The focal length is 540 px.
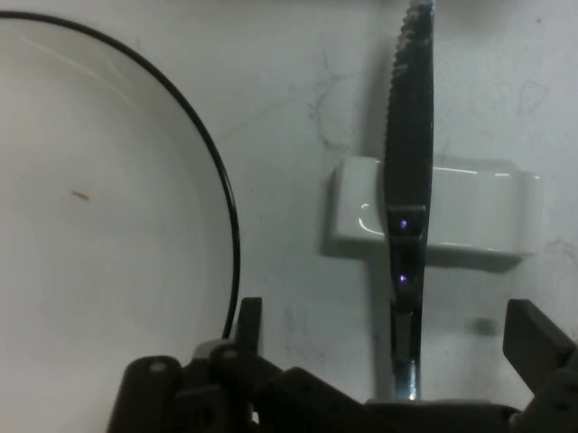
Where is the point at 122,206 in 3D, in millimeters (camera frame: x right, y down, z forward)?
(-64, -4, 210)

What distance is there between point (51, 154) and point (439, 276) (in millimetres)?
156

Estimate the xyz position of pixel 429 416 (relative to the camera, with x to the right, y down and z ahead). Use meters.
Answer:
(0.026, 0.037, 0.101)

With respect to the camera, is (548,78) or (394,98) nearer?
(394,98)

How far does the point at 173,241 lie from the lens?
0.681ft

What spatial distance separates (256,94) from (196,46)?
0.03 meters

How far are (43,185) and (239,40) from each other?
0.10 metres

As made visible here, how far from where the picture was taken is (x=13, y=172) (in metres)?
0.21

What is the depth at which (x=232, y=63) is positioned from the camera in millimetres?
219

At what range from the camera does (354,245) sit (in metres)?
0.21

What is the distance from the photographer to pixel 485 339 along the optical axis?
20.2cm

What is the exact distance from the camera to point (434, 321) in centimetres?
20.4

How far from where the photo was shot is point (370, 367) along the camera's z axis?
0.20 meters

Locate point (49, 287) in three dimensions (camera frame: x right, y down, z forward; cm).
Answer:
(-9.1, 2.7, 20.8)

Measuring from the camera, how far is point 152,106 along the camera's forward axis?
0.698ft

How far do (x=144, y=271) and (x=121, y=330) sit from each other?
0.02 metres

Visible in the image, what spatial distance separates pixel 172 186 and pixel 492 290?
4.99 inches

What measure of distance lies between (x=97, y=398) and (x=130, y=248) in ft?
0.18

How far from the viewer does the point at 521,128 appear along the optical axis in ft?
0.69

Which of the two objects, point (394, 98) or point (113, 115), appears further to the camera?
point (113, 115)

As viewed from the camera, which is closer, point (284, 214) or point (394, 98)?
point (394, 98)
